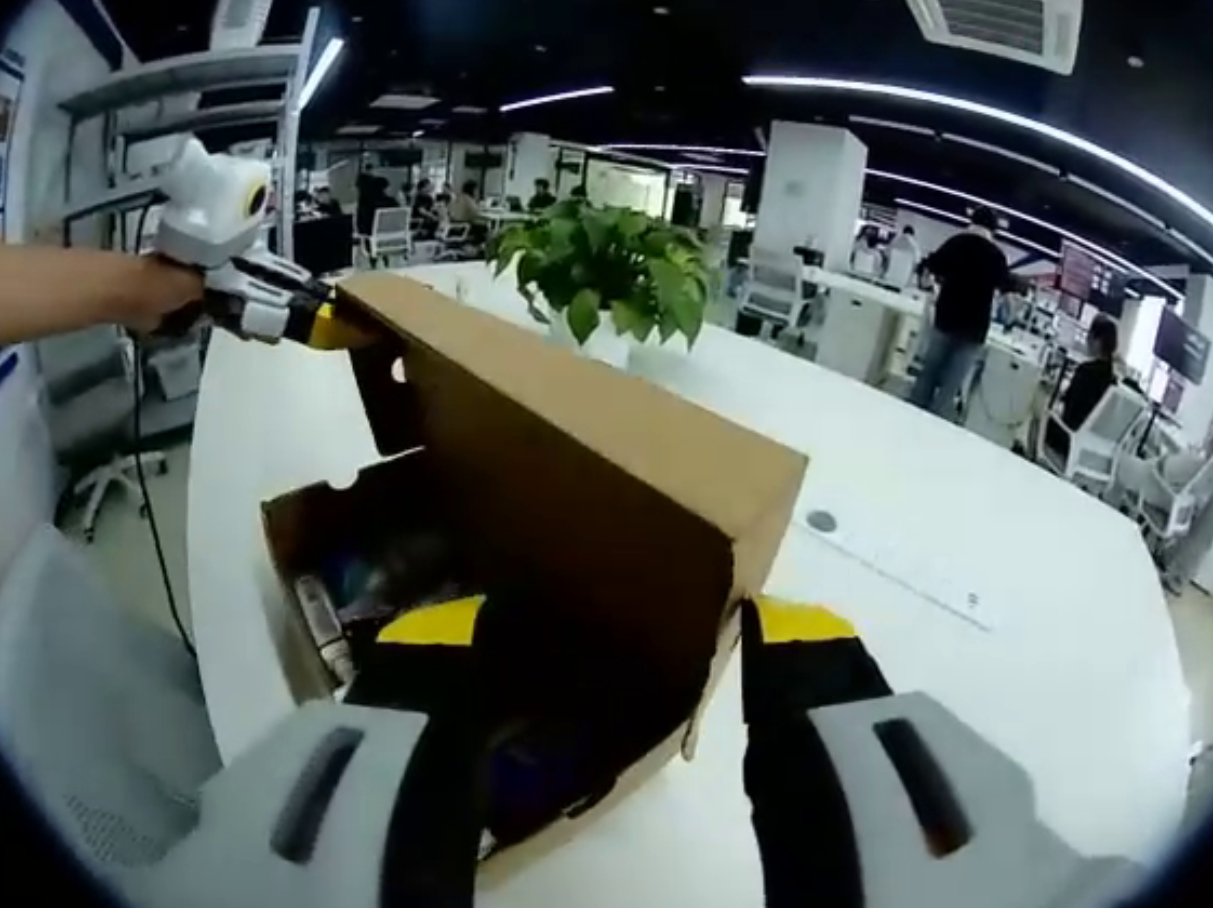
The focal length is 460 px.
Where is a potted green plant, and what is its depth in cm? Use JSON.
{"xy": [615, 271], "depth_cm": 65.0}
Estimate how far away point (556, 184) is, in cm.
575.7
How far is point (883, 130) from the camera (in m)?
4.011
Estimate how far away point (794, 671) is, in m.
0.067
